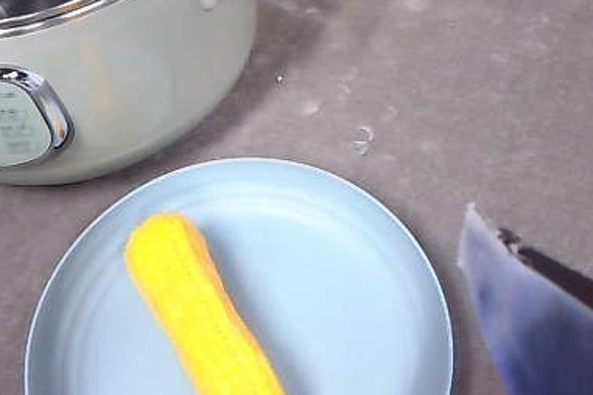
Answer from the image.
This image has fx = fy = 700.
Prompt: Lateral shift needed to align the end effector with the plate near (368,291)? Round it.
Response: The left/right gap between the gripper fingers and the plate near (368,291) measures 7 cm to the right.

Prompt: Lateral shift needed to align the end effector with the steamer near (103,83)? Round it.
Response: The left/right gap between the gripper fingers and the steamer near (103,83) measures 6 cm to the left.

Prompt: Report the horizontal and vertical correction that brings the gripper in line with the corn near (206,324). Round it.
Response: The horizontal and vertical correction to target the corn near (206,324) is 1 cm to the left and 14 cm down.

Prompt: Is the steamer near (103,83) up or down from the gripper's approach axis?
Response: In the gripper's own frame, pointing straight at the steamer near (103,83) requires the gripper to move down.

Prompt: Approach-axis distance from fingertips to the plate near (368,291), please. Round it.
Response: In the pointing direction, the distance still to close between the jaws and the plate near (368,291) is 18 cm.

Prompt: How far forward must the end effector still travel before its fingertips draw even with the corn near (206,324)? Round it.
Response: The along-axis distance from the fingertips to the corn near (206,324) works out to 15 cm.

